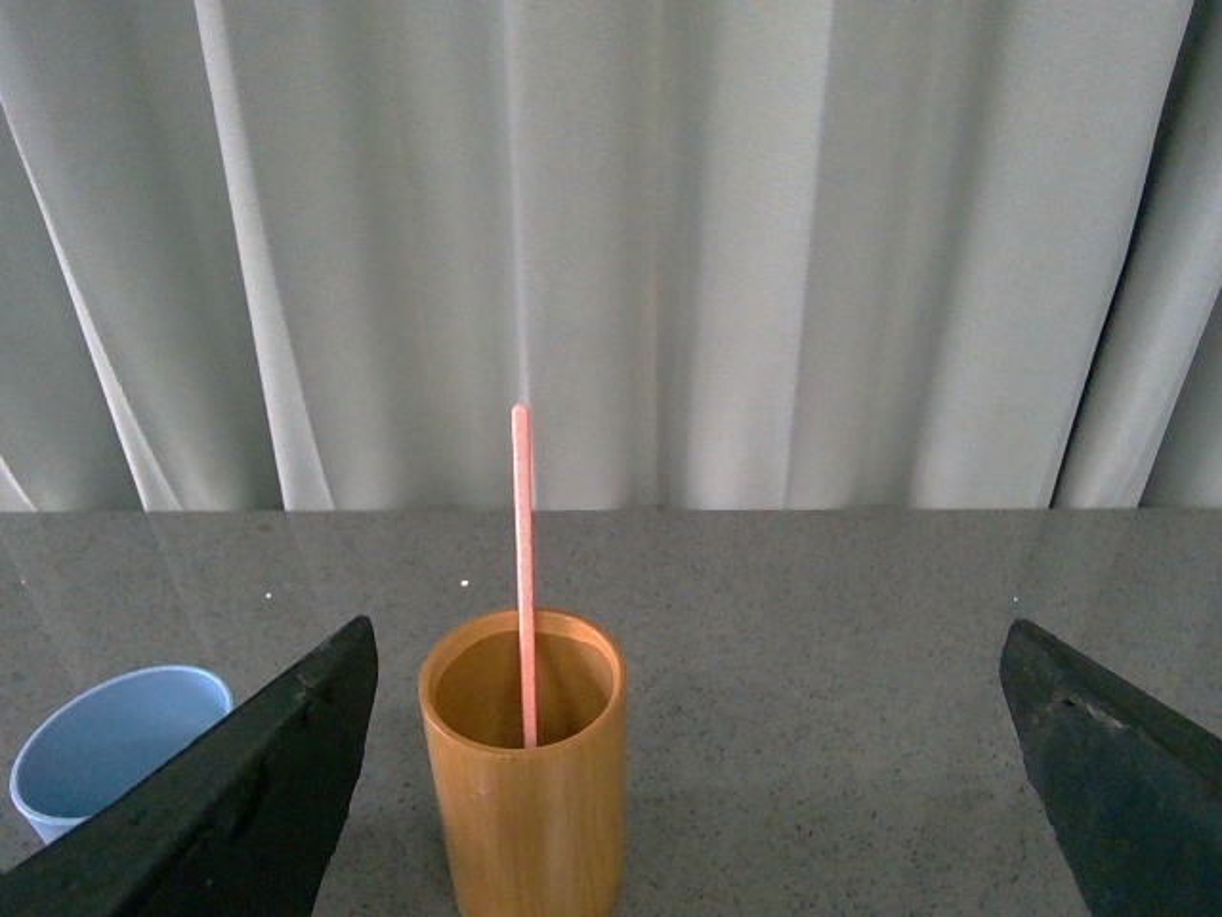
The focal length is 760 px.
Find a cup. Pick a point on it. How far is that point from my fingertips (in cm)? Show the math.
Where the fingertips would meet: pixel (672, 639), depth ≈ 10.0 cm
Cup: pixel (531, 816), depth ≈ 28.1 cm
Forward = object depth - fingertip depth = 28.1 - 10.0 = 18.1 cm
Right of the fingertips ≈ -3.8 cm
Down from the fingertips ≈ 10.7 cm
Straight-line distance = sqrt(forward^2 + right^2 + down^2) = sqrt(18.1^2 + (-3.8)^2 + 10.7^2) = 21.4 cm
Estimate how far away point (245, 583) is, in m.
0.557
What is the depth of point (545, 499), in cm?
63.8
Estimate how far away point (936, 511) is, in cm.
63.3
